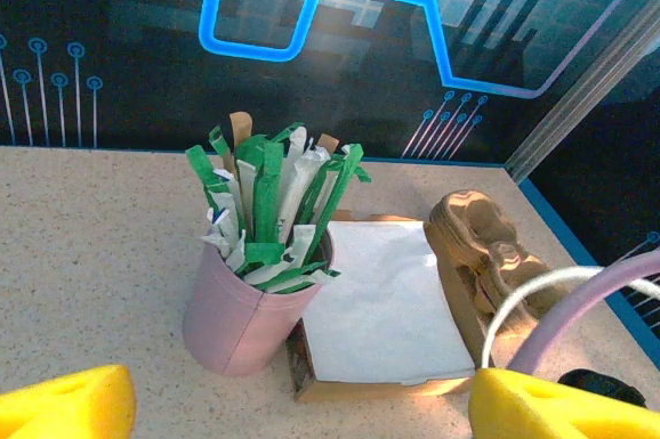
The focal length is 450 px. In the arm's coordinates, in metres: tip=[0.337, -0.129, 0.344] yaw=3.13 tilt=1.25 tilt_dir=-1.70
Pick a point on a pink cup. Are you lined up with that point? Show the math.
Pink cup: pixel (238, 326)
Going straight down, the gripper lands: below the image
Gap right in the image: about 0.026 m
Gap up in the image: about 0.150 m
Image right, in the arm's axes = (cos(yaw), sin(yaw)) = (cos(3.13), sin(3.13)) = (-1.000, 0.012)
Image up, in the arm's axes = (-sin(yaw), cos(yaw)) = (-0.012, -1.000)
Move = gap right * image right + gap up * image up = 0.026 * (-1.000, 0.012) + 0.150 * (-0.012, -1.000) = (-0.028, -0.150) m
Goal = tip + move = (0.337, -0.129) + (-0.028, -0.150) = (0.309, -0.279) m
Length of the move = sqrt((-0.028)^2 + (-0.150)^2) = 0.153 m
Lined up (within 0.02 m)? 0.153 >= 0.02, so no
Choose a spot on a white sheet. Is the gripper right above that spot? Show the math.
White sheet: pixel (385, 297)
Going straight down, the gripper lands: below the image
Gap right in the image: about 0.204 m
Gap up in the image: about 0.261 m
Image right, in the arm's axes = (cos(yaw), sin(yaw)) = (cos(3.13), sin(3.13)) = (-1.000, 0.012)
Image up, in the arm's axes = (-sin(yaw), cos(yaw)) = (-0.012, -1.000)
Move = gap right * image right + gap up * image up = 0.204 * (-1.000, 0.012) + 0.261 * (-0.012, -1.000) = (-0.207, -0.259) m
Goal = tip + move = (0.337, -0.129) + (-0.207, -0.259) = (0.130, -0.388) m
Length of the move = sqrt((-0.207)^2 + (-0.259)^2) = 0.332 m
Lined up (within 0.02 m)? 0.332 >= 0.02, so no
